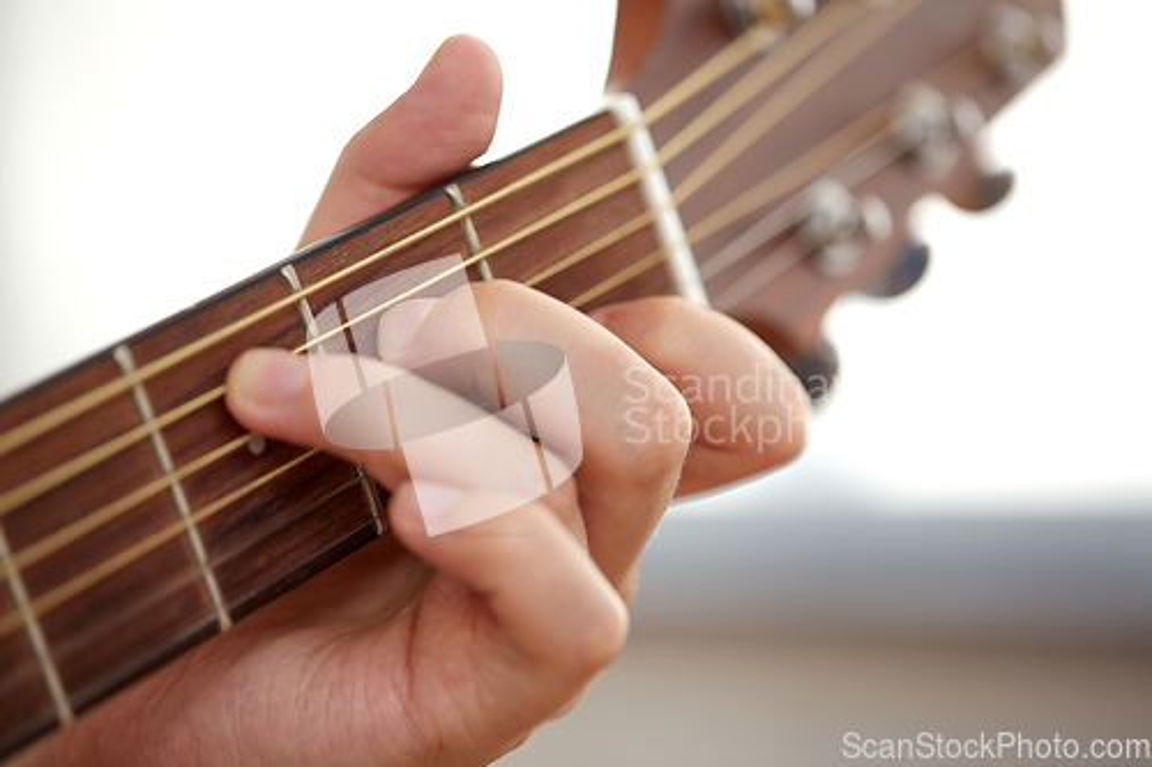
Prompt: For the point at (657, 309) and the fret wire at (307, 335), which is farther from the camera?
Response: point at (657, 309)

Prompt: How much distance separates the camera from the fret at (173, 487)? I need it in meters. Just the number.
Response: 0.146

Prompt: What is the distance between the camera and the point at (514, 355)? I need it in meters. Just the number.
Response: 0.156

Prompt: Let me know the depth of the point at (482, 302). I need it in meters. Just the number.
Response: 0.157

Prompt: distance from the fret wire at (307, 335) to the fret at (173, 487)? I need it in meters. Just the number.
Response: 0.029

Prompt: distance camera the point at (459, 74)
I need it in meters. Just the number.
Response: 0.186

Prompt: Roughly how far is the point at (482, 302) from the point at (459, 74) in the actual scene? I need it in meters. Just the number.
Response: 0.051

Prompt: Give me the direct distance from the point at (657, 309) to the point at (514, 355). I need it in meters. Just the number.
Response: 0.044

